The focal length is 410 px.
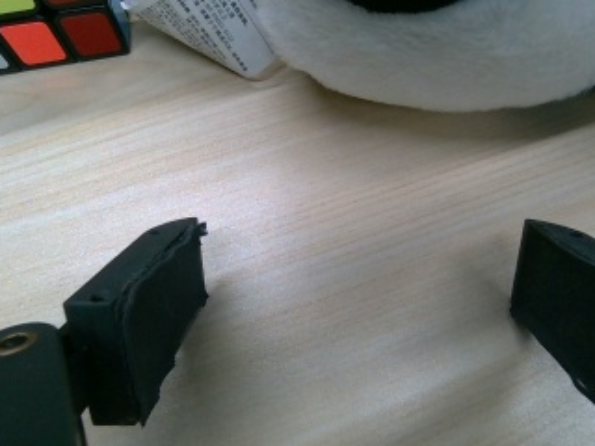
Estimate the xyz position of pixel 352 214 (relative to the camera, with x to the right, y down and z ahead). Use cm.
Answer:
(1.6, -0.2, 11.6)

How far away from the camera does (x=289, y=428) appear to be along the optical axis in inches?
3.64

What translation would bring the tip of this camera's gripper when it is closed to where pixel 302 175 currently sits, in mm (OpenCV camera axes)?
(-15, -22, 11)

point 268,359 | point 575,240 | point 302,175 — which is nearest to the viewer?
point 575,240

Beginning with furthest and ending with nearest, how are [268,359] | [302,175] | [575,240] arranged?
[302,175]
[268,359]
[575,240]

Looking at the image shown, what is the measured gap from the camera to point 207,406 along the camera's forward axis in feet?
0.315

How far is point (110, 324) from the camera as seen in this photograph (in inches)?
2.34

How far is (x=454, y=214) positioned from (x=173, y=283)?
0.079 m

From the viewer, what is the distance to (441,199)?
116 millimetres

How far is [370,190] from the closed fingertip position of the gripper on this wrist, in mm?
19

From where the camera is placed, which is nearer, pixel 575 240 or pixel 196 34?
pixel 575 240

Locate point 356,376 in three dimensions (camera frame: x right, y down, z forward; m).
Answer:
(0.014, 0.037, 0.096)

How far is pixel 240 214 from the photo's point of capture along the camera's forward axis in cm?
11.9

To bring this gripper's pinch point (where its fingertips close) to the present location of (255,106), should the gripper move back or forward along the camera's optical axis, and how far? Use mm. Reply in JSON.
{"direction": "forward", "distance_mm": 24}

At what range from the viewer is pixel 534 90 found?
88 millimetres

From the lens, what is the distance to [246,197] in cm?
12.1

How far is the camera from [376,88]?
0.100 meters

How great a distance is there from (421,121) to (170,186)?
3.23 inches

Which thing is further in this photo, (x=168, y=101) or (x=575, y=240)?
(x=168, y=101)

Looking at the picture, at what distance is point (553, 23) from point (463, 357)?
75 millimetres

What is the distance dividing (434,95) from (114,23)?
0.113 metres

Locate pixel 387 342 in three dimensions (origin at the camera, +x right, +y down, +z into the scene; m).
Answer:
(0.023, 0.030, 0.099)

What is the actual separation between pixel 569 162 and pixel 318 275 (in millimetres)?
85

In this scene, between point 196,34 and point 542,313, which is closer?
point 542,313

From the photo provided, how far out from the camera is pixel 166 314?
73mm

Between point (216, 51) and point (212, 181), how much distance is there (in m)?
0.047

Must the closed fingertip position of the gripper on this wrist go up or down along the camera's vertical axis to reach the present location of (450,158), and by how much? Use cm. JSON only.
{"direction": "up", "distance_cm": 2.7}
